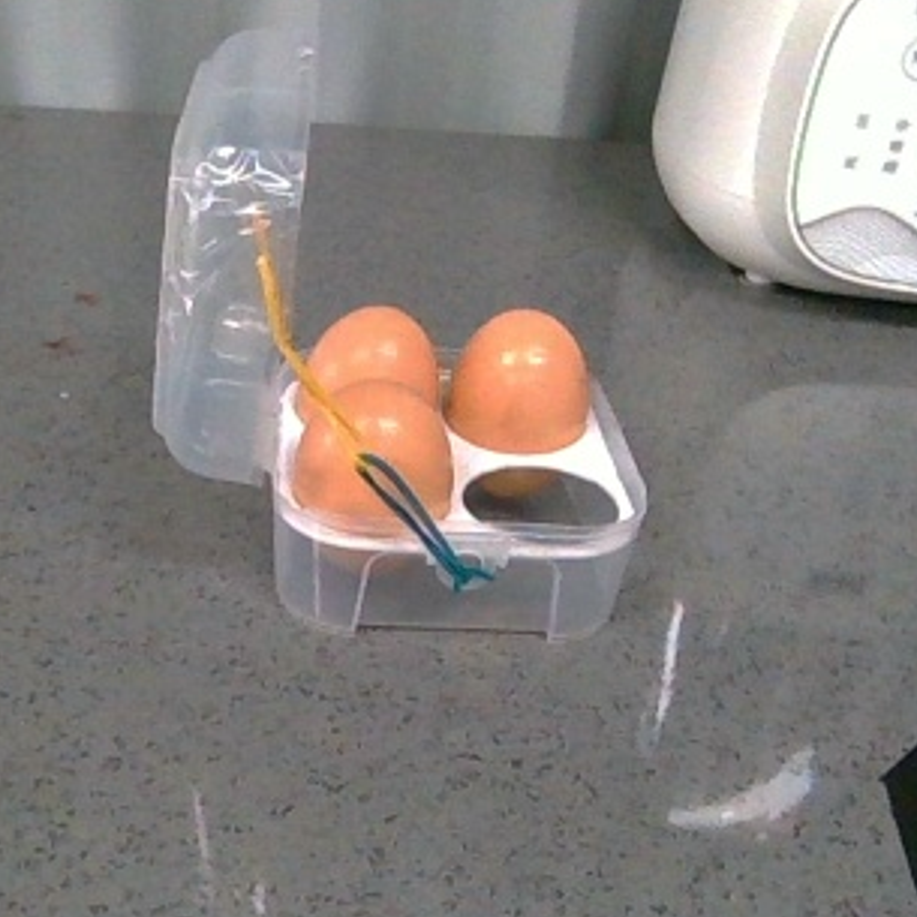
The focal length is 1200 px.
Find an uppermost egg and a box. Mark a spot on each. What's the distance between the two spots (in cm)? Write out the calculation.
Uppermost egg: pixel (377, 341), depth ≈ 34.8 cm
Box: pixel (557, 545), depth ≈ 31.0 cm
Gap in the image plane ≈ 7.3 cm
Depth gap = 34.8 - 31.0 = 3.8 cm
Total distance = √(gap in the image plane² + depth gap²) = √(7.3² + 3.8²) = 8.2 cm
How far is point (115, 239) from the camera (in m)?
0.57
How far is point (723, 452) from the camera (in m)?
0.43
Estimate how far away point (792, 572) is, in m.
0.36
